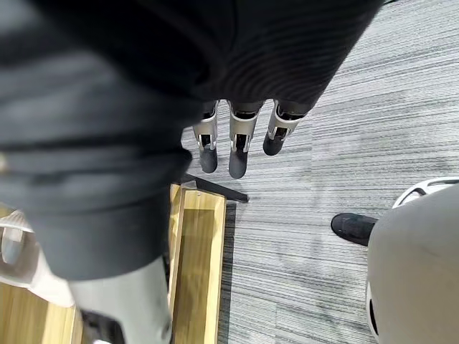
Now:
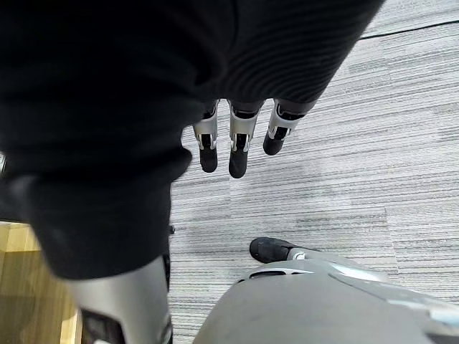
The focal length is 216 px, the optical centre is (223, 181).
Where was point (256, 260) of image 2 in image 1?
[338, 236]
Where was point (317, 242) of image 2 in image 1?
hidden
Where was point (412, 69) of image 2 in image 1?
out of view
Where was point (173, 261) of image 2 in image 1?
[246, 228]
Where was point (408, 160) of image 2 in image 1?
out of view
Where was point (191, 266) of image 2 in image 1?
[264, 235]
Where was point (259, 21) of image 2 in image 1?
on the gripper
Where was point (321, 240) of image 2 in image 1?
hidden
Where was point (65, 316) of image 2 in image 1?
hidden
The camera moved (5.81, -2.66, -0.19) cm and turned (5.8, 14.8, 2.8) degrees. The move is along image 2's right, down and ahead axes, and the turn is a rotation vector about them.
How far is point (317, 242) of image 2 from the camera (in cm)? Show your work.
In image 1: hidden, so can't triangulate
Estimated depth ≈ 52.3 cm
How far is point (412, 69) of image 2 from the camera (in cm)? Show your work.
In image 1: out of view, so can't triangulate
Estimated depth ≈ 54.3 cm
